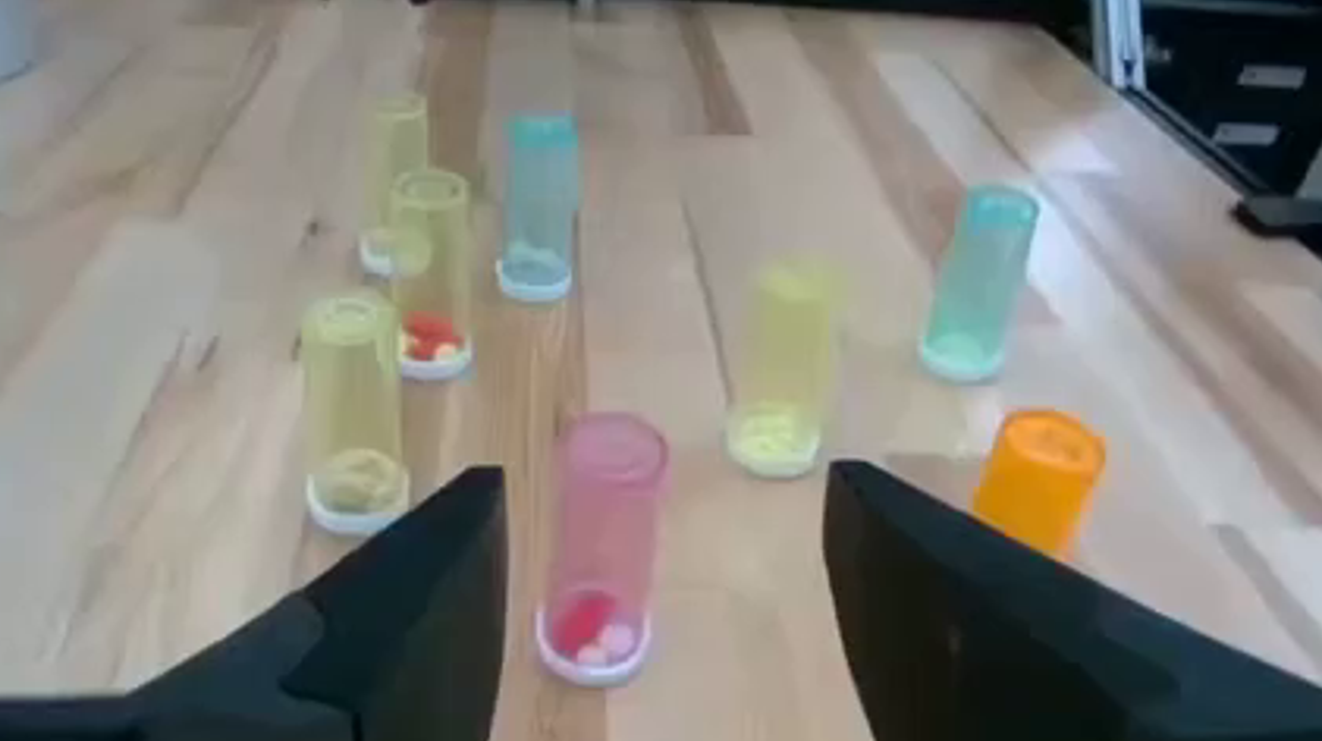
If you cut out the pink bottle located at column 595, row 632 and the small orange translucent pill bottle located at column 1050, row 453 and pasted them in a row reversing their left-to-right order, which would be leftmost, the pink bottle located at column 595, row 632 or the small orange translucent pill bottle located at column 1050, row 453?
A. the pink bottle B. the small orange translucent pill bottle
B.
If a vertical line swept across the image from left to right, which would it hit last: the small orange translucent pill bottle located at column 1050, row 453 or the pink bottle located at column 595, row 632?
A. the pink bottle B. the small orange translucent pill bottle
B.
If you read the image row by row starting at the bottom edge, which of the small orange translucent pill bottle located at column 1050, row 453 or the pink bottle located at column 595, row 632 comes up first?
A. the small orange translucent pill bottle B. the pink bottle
B.
